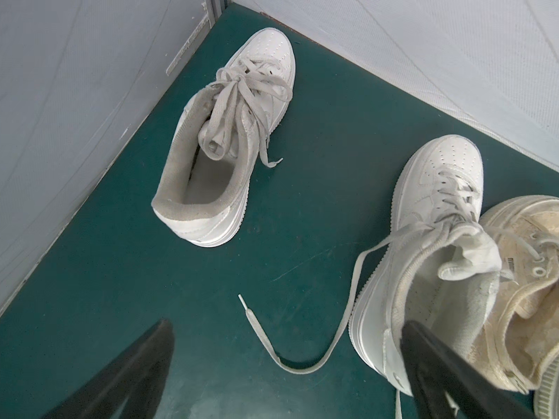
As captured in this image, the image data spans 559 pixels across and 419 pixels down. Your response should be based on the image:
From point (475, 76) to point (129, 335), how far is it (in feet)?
1.642

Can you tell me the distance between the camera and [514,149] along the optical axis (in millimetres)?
335

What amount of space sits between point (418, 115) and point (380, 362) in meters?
0.313

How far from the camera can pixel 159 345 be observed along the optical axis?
88 millimetres

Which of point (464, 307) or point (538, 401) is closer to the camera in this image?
point (464, 307)

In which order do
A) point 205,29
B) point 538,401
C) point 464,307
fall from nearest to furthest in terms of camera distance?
point 464,307 < point 538,401 < point 205,29

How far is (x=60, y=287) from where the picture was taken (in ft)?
0.891

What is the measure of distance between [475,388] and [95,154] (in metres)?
0.403

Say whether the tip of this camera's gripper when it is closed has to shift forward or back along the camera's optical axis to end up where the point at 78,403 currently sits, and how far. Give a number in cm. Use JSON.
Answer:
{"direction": "back", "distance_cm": 3.1}

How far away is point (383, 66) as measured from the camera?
33.5 cm

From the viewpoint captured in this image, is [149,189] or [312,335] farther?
[149,189]

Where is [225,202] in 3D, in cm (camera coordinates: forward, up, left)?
(20.7, 0.6, 4.7)

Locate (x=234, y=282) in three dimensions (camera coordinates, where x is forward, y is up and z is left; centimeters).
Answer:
(27.8, -7.9, 5.1)

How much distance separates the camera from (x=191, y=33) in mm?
367

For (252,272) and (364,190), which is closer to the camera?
(252,272)

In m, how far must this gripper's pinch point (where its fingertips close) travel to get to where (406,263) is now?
0.137

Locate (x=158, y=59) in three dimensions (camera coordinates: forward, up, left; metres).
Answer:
(0.337, 0.200, 0.172)

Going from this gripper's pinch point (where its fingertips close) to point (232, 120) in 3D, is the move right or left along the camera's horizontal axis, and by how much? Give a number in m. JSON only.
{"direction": "left", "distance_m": 0.048}

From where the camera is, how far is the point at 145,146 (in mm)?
312

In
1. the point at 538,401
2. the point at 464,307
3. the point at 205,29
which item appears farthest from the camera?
the point at 205,29

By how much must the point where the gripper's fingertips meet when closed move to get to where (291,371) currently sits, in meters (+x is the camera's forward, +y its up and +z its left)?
(0.161, -0.116, -0.009)

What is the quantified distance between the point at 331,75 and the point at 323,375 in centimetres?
37.2

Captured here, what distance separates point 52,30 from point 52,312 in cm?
26.5

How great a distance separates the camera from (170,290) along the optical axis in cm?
27.4

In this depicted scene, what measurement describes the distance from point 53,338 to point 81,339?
28 millimetres

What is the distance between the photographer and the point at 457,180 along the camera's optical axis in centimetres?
23.1

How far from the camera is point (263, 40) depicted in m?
0.294
